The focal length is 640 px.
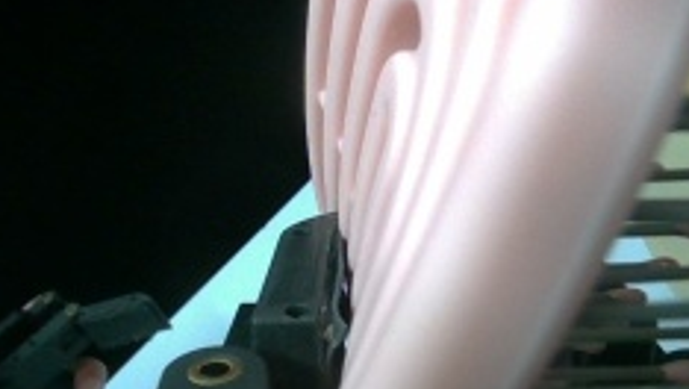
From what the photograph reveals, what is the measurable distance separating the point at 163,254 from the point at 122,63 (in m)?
0.318

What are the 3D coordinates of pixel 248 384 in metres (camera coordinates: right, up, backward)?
(-0.011, -0.021, -0.070)

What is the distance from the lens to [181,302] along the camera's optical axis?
1126 millimetres

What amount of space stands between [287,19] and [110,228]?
18.02 inches

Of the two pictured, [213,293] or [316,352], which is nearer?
[316,352]

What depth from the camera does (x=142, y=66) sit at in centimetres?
102.8

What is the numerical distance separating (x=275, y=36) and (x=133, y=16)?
0.230m

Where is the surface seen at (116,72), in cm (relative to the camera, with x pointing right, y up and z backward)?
(-35.3, 18.8, -101.3)

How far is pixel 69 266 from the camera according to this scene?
3.386ft

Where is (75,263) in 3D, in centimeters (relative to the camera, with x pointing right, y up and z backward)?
(-43.3, -11.2, -103.5)

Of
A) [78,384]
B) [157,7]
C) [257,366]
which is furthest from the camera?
[157,7]

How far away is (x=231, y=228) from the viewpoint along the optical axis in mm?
1142

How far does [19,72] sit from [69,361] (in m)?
0.769

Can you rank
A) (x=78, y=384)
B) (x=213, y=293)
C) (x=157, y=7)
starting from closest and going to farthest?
(x=78, y=384), (x=213, y=293), (x=157, y=7)

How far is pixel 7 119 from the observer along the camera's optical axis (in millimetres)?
959

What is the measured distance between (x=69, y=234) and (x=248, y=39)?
43.0cm

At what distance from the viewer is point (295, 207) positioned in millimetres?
509

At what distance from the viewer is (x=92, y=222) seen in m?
1.036

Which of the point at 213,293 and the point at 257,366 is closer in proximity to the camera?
the point at 257,366

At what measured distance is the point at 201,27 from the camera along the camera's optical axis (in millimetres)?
1057

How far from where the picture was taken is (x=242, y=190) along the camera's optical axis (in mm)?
1138

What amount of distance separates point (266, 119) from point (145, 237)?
287 mm
